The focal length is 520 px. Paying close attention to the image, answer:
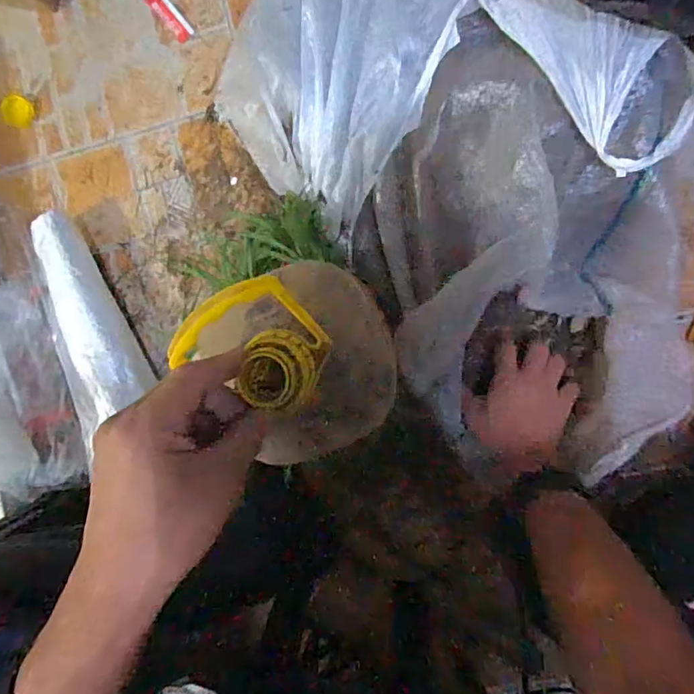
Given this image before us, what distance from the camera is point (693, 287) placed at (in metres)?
0.582

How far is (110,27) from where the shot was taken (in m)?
0.646

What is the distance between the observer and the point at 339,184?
0.515m

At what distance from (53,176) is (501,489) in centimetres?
69.1

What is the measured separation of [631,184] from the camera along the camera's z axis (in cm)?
48.1

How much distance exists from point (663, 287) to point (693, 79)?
194 millimetres

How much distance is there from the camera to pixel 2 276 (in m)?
0.692

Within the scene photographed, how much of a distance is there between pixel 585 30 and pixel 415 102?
15.6 cm

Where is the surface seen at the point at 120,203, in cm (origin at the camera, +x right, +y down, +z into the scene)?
(-30.6, -19.8, 68.8)

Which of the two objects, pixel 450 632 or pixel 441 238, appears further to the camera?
pixel 441 238

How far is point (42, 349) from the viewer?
2.302 ft

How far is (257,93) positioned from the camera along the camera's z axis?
500mm

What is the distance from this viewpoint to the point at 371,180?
51.0 cm

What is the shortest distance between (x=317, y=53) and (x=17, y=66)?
482 mm

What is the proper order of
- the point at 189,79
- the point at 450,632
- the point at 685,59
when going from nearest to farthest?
the point at 450,632 < the point at 685,59 < the point at 189,79

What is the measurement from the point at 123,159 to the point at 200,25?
202mm

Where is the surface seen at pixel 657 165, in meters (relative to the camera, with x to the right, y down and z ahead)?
(0.293, -0.173, 0.462)

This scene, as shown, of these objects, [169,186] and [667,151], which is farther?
[169,186]

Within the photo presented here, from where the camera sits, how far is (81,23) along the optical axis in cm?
65.5

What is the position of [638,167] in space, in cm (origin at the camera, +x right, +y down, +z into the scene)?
(26.9, -16.6, 45.1)

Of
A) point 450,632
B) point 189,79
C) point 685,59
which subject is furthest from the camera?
point 189,79

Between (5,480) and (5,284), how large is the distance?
247 mm

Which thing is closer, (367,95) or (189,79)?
(367,95)
